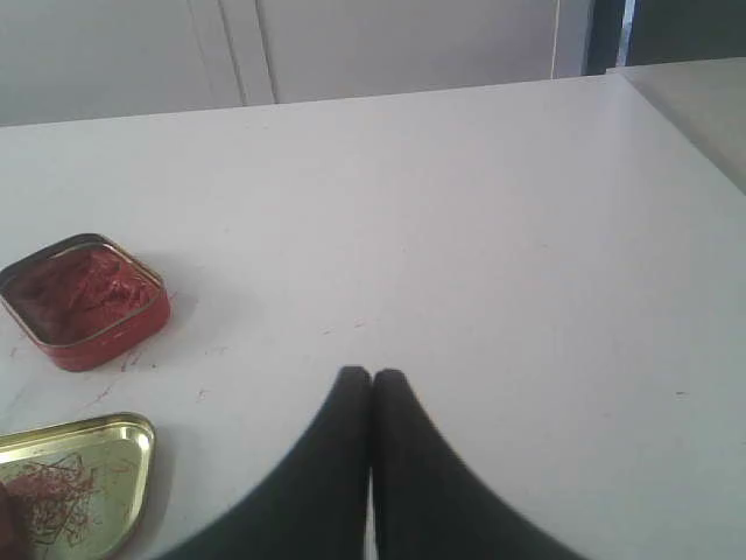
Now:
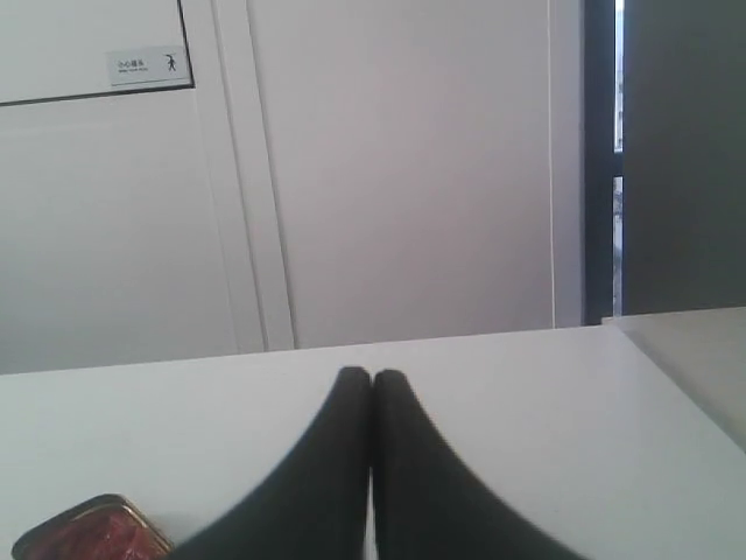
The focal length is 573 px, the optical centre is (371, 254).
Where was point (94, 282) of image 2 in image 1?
[50, 35]
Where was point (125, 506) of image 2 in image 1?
[106, 245]
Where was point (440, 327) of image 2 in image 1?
[431, 91]
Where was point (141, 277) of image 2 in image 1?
[101, 28]
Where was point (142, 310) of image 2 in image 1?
[108, 69]
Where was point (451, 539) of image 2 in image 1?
on the gripper
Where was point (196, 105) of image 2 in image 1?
out of view
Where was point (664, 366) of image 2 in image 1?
[669, 118]
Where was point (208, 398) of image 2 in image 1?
[185, 151]
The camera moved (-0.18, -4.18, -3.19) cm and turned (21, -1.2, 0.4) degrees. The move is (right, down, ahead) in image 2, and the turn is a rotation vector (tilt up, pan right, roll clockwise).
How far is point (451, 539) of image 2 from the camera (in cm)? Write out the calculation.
Same point in image 1: it moves with the camera, so can't triangulate
Depth by eye ≈ 6.4 cm
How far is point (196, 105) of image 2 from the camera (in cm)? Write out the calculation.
Same point in image 1: out of view, so can't triangulate
Depth by eye ≈ 103.2 cm
